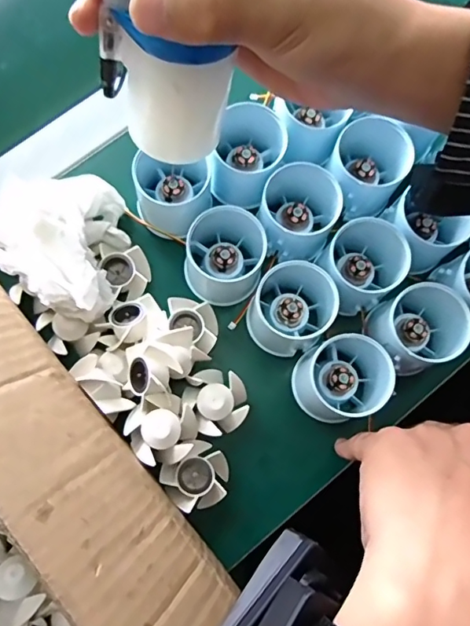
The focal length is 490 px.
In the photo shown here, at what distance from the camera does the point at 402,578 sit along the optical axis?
18.0 centimetres

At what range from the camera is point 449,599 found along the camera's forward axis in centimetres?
17.7

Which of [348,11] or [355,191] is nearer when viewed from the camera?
[348,11]

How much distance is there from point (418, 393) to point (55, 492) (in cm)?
24.5

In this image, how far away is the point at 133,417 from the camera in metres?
0.301

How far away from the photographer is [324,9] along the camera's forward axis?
20.8 centimetres

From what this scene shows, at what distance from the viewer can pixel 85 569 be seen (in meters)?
0.208

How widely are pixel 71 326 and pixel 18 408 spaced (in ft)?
0.307

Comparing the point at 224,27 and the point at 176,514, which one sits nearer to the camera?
the point at 224,27

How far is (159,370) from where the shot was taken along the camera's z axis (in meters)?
0.300

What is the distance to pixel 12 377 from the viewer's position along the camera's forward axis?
24.9 centimetres

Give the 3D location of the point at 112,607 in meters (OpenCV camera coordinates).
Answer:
(-0.054, 0.129, 0.204)

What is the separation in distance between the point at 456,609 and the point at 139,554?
14.0 cm

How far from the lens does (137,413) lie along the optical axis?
0.991 feet

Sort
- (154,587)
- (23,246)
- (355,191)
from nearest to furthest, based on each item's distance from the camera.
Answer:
1. (154,587)
2. (23,246)
3. (355,191)

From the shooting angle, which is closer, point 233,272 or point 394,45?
point 394,45

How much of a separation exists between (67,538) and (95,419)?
0.074 meters

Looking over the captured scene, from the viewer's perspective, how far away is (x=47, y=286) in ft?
0.953

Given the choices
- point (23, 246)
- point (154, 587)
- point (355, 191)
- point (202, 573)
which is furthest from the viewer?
point (355, 191)

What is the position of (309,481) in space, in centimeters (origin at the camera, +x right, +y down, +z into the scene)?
(5.0, 11.4, 32.5)

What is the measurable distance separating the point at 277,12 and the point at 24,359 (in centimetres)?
20.5

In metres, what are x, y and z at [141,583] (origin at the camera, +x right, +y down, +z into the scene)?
(-0.044, 0.129, 0.223)

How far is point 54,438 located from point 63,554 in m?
0.058
